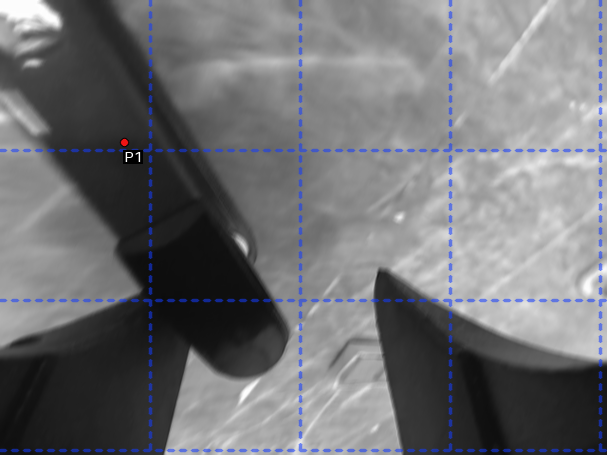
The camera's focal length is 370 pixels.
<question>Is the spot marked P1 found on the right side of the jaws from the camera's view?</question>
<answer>No</answer>
